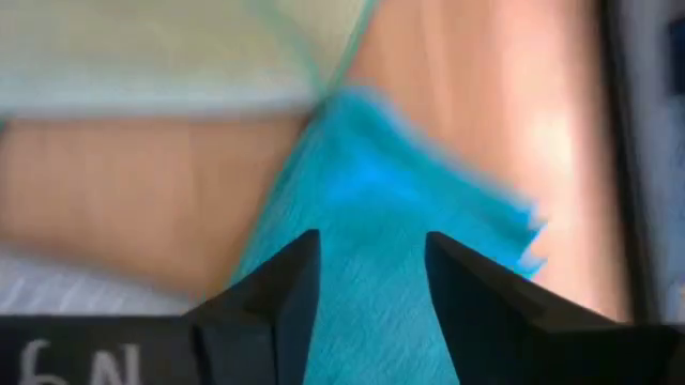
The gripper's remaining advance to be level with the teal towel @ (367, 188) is 5.6 cm.
